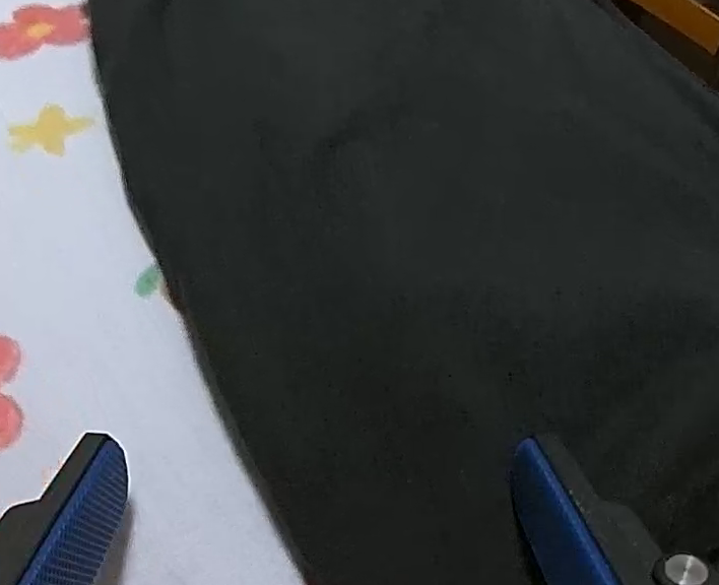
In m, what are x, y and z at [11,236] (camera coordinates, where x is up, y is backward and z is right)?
(0.017, -0.165, -0.102)

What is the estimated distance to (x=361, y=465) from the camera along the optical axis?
123 mm

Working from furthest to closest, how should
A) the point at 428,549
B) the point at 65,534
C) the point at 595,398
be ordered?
the point at 595,398
the point at 428,549
the point at 65,534

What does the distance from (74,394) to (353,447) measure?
69 millimetres

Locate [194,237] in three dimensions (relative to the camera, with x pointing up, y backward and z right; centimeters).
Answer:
(1.4, -16.0, -4.3)

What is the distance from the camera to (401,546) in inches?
4.48

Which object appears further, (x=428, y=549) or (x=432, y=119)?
(x=432, y=119)

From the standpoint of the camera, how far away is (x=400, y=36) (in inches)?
8.54

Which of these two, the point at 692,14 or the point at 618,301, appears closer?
the point at 618,301

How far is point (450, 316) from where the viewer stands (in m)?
0.139

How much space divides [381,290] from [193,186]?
0.214 ft

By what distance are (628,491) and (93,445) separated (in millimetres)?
109

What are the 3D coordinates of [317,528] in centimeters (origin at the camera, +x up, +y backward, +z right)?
(-4.7, -11.9, -0.8)

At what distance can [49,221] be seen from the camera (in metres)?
0.171

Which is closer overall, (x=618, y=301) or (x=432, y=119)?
(x=618, y=301)

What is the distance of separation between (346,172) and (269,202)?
2.2 cm

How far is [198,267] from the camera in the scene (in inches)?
6.11

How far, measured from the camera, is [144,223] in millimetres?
175

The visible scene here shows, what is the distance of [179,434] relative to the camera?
140 mm

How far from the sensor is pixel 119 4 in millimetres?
225

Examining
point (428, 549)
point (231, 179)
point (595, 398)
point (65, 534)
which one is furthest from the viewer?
point (231, 179)

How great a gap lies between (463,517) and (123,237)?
12.2 centimetres

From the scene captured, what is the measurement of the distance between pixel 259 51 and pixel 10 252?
0.342ft
